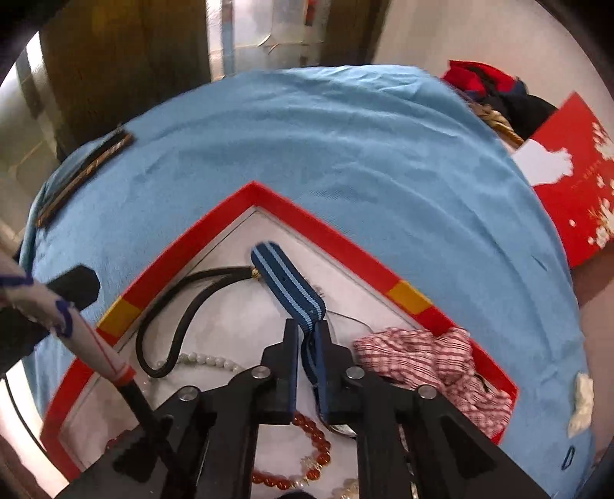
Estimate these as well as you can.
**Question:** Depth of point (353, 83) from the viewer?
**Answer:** 0.262 m

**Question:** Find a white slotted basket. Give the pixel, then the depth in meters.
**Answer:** Can't see any white slotted basket

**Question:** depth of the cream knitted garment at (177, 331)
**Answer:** Not in the image

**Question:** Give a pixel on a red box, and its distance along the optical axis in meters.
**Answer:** (326, 227), 0.135 m

